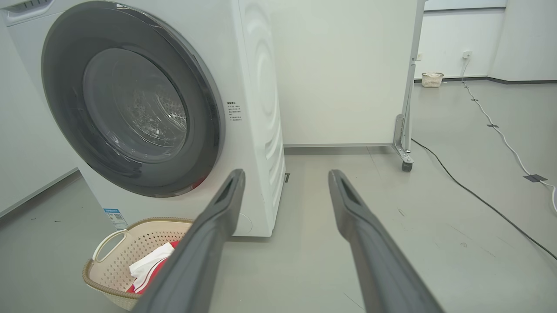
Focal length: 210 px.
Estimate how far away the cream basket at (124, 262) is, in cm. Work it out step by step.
Physical size ≈ 23.8 cm
Edge pixels: (103, 293), (157, 217)
Size in the image = √((157 − 103)² + (293 − 217)²) = 93 px
Distance = focal length × physical size / size in the image = 210 × 23.8 / 93 = 53.7 cm
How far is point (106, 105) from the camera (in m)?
0.577
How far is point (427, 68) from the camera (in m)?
2.766
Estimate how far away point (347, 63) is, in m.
0.969
